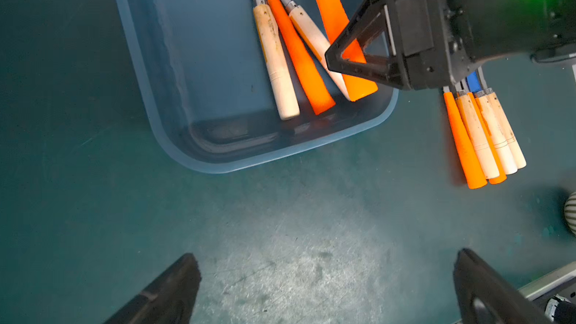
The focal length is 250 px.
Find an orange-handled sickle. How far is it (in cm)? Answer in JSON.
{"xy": [320, 98], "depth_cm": 30.6}
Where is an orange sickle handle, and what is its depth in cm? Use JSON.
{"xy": [475, 178], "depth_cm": 37.4}
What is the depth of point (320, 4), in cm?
20.3
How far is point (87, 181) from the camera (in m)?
0.229
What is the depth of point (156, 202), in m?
0.246
